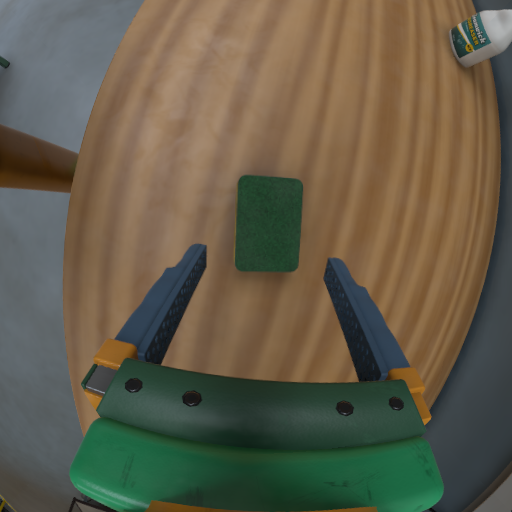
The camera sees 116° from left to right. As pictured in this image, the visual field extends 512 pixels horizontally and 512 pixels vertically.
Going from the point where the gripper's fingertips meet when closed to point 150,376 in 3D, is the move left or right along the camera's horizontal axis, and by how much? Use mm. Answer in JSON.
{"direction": "left", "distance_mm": 34}

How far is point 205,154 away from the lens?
9.92 inches

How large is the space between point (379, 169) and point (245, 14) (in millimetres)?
275

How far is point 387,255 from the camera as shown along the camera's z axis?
0.996 feet

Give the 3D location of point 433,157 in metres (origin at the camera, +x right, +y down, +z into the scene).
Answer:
(0.266, -0.147, 0.292)

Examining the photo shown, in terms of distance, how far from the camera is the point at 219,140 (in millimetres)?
251

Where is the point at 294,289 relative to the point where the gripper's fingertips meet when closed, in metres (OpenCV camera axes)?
(0.038, 0.035, 0.124)

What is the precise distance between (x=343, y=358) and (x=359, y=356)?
0.860 feet

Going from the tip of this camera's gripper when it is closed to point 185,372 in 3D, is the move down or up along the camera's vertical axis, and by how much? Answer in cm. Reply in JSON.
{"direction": "down", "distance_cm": 2.6}

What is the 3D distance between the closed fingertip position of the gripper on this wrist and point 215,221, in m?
0.117

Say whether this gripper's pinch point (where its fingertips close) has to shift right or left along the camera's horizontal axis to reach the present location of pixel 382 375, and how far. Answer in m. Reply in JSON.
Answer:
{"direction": "right", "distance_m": 0.037}

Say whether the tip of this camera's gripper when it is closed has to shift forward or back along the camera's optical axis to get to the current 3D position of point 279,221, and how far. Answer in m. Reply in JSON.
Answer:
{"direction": "forward", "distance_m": 0.075}

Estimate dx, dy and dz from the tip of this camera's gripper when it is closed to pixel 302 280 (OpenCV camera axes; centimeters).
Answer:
(4.7, 2.5, 12.3)

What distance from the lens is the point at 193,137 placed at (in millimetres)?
247

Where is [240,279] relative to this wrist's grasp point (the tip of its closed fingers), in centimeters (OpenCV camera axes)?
(-2.5, 2.2, 11.2)

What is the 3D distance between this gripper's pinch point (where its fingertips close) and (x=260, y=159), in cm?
14.4

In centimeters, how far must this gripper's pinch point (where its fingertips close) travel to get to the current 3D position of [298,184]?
10.9

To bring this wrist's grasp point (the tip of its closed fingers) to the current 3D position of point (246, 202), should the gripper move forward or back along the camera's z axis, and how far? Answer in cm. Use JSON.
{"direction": "forward", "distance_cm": 6.8}

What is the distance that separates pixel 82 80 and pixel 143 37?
47.28 inches

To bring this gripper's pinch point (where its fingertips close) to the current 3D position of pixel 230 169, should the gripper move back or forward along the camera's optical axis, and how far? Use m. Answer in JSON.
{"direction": "forward", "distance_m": 0.091}
